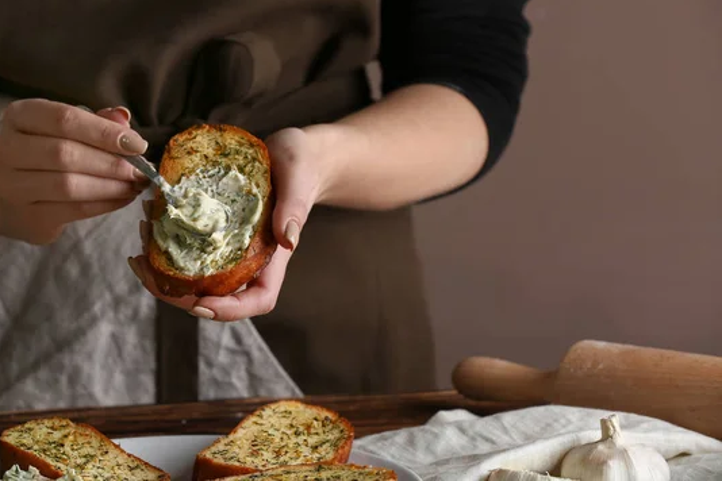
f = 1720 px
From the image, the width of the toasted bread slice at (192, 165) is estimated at 9 centimetres.
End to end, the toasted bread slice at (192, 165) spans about 12 centimetres.
